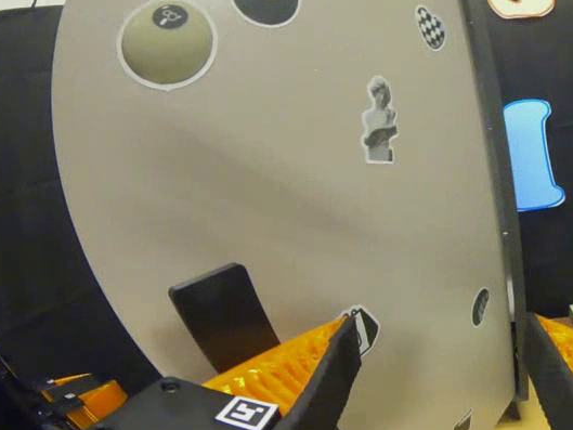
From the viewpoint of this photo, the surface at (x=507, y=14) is 56.8 centimeters away.
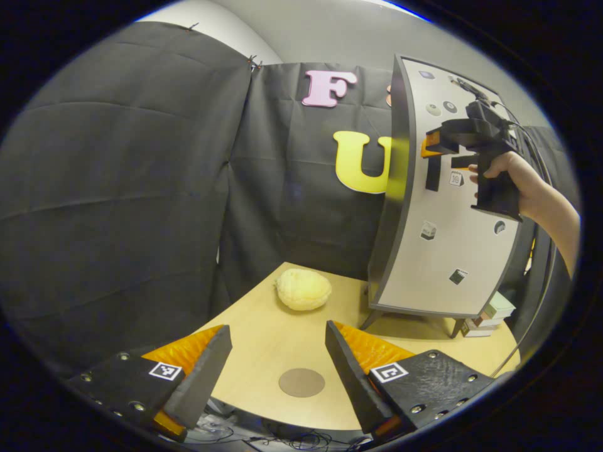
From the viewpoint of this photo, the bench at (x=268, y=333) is 48.6 centimeters away.
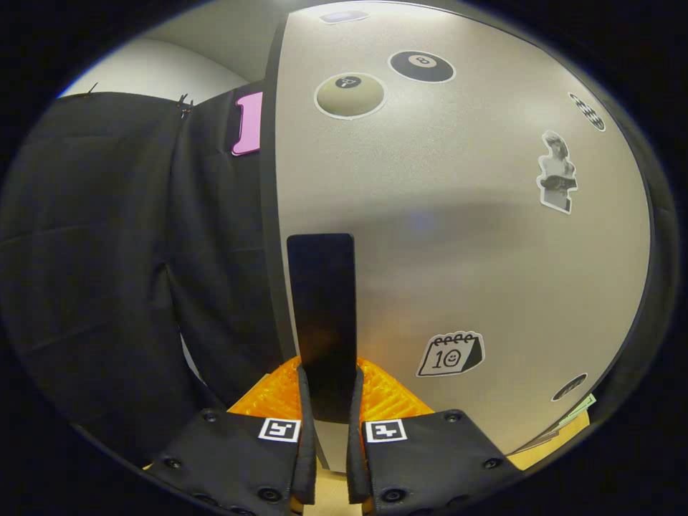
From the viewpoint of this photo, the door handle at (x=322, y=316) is 9.2 centimeters away.
